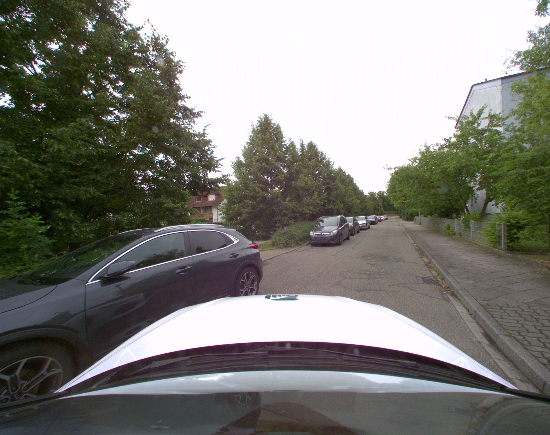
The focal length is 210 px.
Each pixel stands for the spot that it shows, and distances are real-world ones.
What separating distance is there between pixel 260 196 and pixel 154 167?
8441 millimetres

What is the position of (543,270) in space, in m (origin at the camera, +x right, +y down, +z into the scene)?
(6.04, 1.22, 4.70)

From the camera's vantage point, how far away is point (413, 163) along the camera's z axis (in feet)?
52.8

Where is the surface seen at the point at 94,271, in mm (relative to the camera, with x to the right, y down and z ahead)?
(-1828, 537, 2042)

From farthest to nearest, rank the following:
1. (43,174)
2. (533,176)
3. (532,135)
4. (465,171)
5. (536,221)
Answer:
(465,171), (536,221), (533,176), (532,135), (43,174)

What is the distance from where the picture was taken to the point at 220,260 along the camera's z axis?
3.25 meters

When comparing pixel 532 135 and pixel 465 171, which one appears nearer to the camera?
pixel 532 135

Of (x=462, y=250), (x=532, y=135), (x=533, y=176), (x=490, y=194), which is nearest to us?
(x=532, y=135)

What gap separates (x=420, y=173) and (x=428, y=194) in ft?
5.64

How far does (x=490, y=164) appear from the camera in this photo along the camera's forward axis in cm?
1278

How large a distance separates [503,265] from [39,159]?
1176 centimetres

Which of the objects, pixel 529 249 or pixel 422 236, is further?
pixel 422 236

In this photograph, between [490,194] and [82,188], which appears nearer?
[82,188]

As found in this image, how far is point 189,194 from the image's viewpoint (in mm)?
8337

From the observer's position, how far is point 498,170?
5.92 metres

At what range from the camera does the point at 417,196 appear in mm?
14875

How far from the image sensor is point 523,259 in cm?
544

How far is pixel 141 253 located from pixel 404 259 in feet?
25.5

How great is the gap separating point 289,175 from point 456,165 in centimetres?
1025

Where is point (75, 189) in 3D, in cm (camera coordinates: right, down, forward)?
(-483, -64, 489)

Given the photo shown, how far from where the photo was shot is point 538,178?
5.29m

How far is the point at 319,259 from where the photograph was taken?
7.37 meters

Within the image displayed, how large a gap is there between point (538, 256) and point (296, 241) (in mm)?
8682
